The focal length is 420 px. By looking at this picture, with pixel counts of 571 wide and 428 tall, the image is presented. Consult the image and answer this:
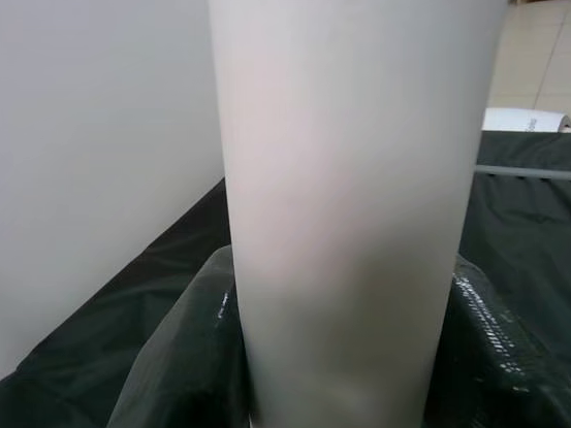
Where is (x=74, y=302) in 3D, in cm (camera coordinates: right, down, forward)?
(-24.6, 10.4, 49.0)

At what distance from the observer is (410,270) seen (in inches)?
2.15

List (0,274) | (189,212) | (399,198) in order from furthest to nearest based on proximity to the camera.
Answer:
(189,212), (0,274), (399,198)

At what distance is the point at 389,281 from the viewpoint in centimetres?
5.4

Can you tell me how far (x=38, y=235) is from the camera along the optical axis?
450mm

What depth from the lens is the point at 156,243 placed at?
1.948ft

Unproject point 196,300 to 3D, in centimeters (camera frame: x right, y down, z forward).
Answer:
(-1.4, 1.4, 6.6)

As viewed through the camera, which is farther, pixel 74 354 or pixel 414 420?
pixel 74 354

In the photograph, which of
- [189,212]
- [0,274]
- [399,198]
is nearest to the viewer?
[399,198]

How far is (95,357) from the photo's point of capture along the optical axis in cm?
46.8

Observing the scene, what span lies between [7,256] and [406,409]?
1.533ft

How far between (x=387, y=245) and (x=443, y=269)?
1.1 centimetres

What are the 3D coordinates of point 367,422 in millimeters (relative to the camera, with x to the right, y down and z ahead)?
(12, 32, 62)

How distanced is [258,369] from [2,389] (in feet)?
1.607

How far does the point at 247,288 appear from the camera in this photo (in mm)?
61

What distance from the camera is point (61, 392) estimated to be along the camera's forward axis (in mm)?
440

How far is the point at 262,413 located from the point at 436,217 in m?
0.042

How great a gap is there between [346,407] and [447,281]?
0.078 ft

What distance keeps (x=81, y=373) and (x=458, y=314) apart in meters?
0.490

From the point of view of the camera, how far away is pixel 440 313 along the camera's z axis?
61mm

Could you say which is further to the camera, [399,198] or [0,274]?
[0,274]

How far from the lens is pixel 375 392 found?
0.197 ft

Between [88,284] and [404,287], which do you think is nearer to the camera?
[404,287]
